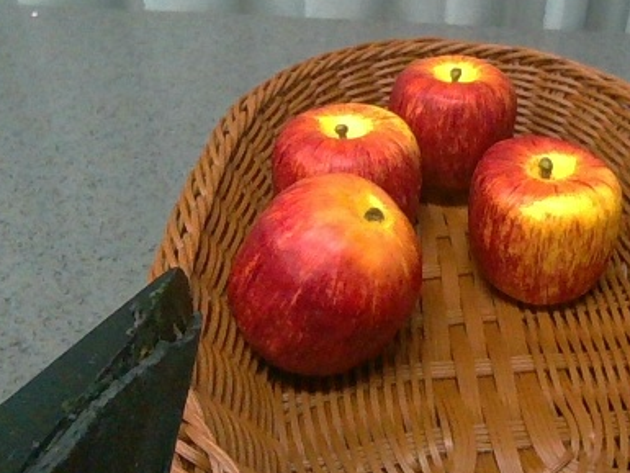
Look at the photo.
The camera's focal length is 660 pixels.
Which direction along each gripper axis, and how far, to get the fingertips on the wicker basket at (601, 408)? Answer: 0.070 meters right, 0.145 meters down and 0.088 meters forward
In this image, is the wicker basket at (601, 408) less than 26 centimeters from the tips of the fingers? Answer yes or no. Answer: yes
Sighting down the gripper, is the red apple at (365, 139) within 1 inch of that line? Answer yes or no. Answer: no
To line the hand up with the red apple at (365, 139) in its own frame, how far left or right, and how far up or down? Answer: 0.022 meters left and 0.078 meters down
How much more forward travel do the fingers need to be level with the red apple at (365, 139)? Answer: 0.179 meters
